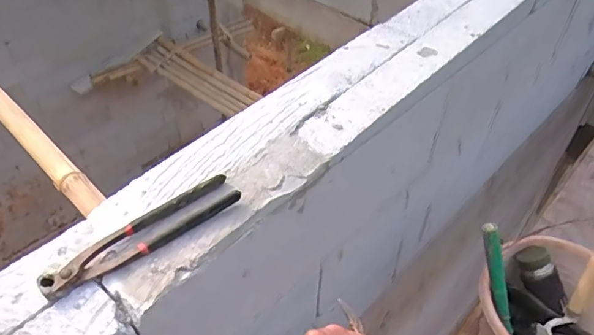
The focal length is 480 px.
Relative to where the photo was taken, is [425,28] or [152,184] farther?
[425,28]

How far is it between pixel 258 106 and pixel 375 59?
213 mm

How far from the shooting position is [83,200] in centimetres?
128.9

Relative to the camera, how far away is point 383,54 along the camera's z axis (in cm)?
76.7

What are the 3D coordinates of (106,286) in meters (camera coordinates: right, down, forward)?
(-0.196, 0.122, 0.495)

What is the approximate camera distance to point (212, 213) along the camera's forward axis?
536 millimetres

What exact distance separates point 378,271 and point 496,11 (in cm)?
52.5

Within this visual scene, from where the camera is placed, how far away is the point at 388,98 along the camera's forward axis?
674 millimetres

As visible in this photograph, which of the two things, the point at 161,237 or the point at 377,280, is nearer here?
the point at 161,237

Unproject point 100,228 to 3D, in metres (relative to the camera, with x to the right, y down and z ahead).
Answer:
(-0.221, 0.069, 0.541)

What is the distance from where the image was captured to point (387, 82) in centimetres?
70.1

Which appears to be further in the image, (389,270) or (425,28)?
(389,270)

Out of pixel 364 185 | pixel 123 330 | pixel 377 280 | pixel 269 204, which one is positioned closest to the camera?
pixel 123 330

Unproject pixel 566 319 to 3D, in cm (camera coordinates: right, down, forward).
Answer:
(45.0, 25.3, 80.2)

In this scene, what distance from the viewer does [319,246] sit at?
2.505 ft

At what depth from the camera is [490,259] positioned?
800 mm

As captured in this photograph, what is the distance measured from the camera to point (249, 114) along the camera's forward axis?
664 mm

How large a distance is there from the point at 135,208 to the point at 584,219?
1090mm

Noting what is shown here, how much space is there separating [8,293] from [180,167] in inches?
8.84

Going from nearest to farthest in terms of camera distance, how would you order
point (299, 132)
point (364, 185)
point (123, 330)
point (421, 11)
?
1. point (123, 330)
2. point (299, 132)
3. point (364, 185)
4. point (421, 11)

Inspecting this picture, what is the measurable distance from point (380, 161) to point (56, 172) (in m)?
1.030

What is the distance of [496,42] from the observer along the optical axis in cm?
93.3

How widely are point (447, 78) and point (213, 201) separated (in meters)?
0.442
